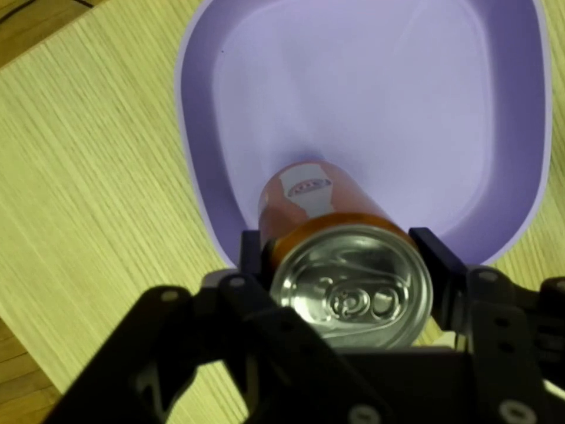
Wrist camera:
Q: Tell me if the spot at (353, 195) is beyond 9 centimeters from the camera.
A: yes
